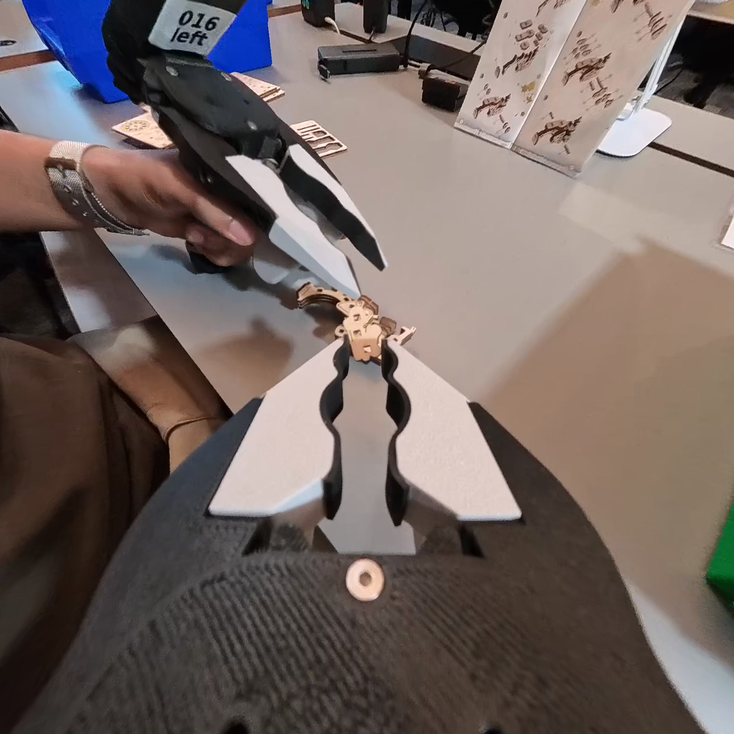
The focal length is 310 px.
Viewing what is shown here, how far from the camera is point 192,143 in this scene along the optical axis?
0.15 m

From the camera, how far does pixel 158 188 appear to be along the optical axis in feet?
0.64

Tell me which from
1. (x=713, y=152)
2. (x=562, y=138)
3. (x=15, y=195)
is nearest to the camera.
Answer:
(x=15, y=195)

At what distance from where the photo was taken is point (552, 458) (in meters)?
0.19

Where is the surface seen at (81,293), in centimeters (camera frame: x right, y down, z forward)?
(-66.8, -17.2, 72.0)

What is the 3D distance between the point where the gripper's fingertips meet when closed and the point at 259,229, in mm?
106

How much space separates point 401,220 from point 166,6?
211 mm

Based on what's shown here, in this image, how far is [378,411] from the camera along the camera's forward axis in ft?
0.67

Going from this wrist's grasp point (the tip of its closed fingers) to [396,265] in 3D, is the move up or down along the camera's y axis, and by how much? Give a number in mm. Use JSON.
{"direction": "up", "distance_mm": 76}

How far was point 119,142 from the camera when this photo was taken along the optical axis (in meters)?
0.38

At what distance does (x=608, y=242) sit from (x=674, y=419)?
18.2 centimetres

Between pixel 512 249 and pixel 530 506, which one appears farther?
pixel 512 249

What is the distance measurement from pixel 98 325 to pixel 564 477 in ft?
3.12

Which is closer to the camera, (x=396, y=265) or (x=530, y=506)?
(x=530, y=506)

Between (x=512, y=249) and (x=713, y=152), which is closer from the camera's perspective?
(x=512, y=249)

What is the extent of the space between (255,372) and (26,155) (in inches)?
8.59

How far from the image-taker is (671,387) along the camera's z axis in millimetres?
215

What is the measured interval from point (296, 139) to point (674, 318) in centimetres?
32.1

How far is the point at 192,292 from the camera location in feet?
0.84

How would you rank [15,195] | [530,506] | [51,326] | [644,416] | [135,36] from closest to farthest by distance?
[530,506] < [135,36] < [644,416] < [15,195] < [51,326]

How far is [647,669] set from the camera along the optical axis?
44mm

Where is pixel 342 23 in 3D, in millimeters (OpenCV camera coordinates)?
(-52, -732, 656)

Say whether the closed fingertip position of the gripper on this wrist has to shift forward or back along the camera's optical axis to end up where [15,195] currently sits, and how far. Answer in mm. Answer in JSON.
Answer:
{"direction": "forward", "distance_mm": 71}

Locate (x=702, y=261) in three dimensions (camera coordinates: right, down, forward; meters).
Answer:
(0.308, -0.097, 0.283)

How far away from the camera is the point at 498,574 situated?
51mm

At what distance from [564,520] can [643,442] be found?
0.19 meters

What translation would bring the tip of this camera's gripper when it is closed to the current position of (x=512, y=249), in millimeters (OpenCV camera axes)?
(137, -96, 136)
